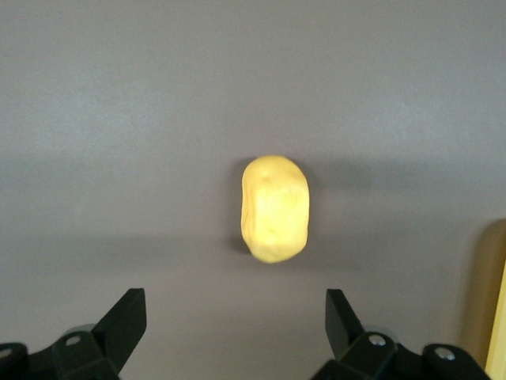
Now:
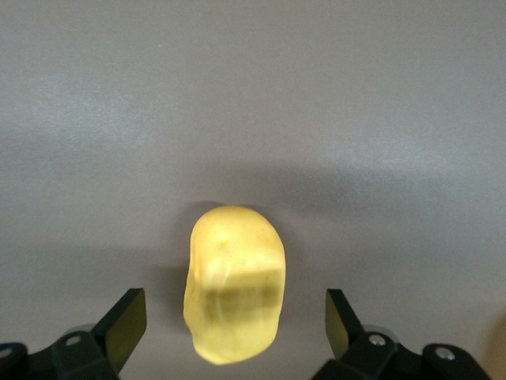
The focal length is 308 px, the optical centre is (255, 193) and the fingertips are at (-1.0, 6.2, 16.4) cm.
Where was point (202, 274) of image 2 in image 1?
[253, 199]
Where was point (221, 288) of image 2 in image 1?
[268, 206]
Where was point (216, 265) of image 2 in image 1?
[262, 192]
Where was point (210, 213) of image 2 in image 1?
[255, 160]
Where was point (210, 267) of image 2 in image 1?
[258, 193]
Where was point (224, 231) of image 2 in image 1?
[265, 169]
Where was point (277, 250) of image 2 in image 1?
[301, 181]
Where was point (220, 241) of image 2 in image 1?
[263, 176]
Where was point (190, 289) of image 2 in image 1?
[246, 212]
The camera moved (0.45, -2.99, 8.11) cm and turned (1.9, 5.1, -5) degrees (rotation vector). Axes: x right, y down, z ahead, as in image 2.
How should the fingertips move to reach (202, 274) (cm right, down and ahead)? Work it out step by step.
Same point in image 1: (253, 199)
Lens distortion: small
Without the rotation = (253, 199) rotated by (-1.9, -5.1, 5) degrees = (225, 208)
Disparity in y = 208 - 274 = -66 px
Pixels from centre = 208 - 193 = 15 px
Depth = (focal length × move down - pixels from centre × move ahead) / disparity = (308 × (-2.99) - 15 × 8.11) / (-66) = (-920.92 - 121.65) / (-66) = -1042.57 / (-66) = 15.8 cm
Right of the camera = (x - centre x) × depth / focal length = (202 - 255) × 15.8 / 308 = -2.7 cm
Down from the camera = (y - centre y) × depth / focal length = (274 - 193) × 15.8 / 308 = 4.2 cm
From the fingertips = (right, down, depth) - fingertips = (-2.7, 4.2, 15.8) - (-1.0, 6.2, 16.4) = (-1.7, -2.0, -0.6) cm
Is that point where the fingertips would close? no
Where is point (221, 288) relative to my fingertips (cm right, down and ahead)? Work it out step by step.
Same point in image 1: (268, 206)
Lens distortion: small
Without the rotation = (268, 206) rotated by (-1.9, -5.1, 5) degrees = (239, 216)
Disparity in y = 216 - 288 = -72 px
Pixels from centre = 216 - 193 = 23 px
Depth = (focal length × move down - pixels from centre × move ahead) / disparity = (308 × (-2.99) - 23 × 8.11) / (-72) = (-920.92 - 186.53) / (-72) = -1107.45 / (-72) = 15.4 cm
Right of the camera = (x - centre x) × depth / focal length = (221 - 255) × 15.4 / 308 = -1.7 cm
Down from the camera = (y - centre y) × depth / focal length = (288 - 193) × 15.4 / 308 = 4.8 cm
From the fingertips = (right, down, depth) - fingertips = (-1.7, 4.8, 15.4) - (-1.0, 6.2, 16.4) = (-0.7, -1.4, -1.0) cm
Is that point where the fingertips would close? maybe
